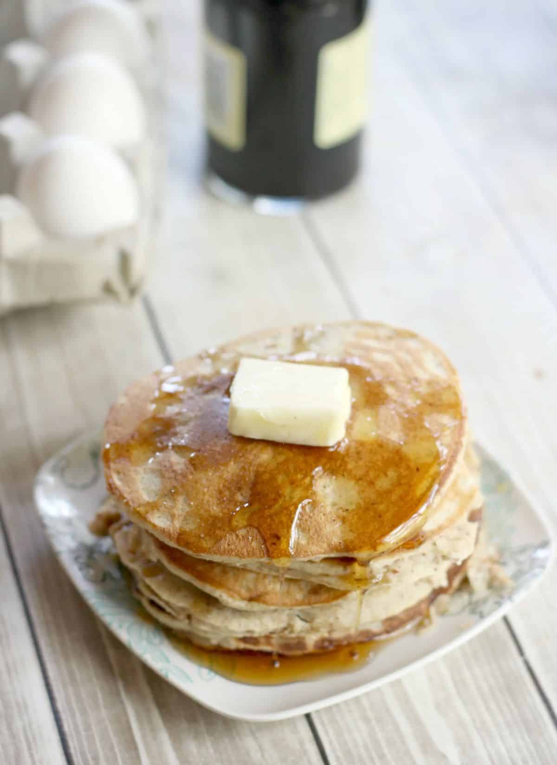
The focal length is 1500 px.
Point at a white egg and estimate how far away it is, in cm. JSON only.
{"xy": [78, 189], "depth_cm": 52.6}
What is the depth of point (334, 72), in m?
0.576
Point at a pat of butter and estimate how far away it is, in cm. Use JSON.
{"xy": [289, 402], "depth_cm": 42.5}
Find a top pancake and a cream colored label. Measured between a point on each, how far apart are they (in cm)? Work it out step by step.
Top pancake: pixel (291, 477), depth ~ 42.5 cm
Cream colored label: pixel (341, 88), depth ~ 58.5 cm
Difference across the image ~ 14.3 cm
Depth difference = 58.5 - 42.5 = 16.0 cm
Total distance = sqrt(difference across the image**2 + depth difference**2) = sqrt(14.3**2 + 16.0**2) = 21.5 cm
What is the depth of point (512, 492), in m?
0.485
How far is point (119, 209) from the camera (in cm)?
53.4
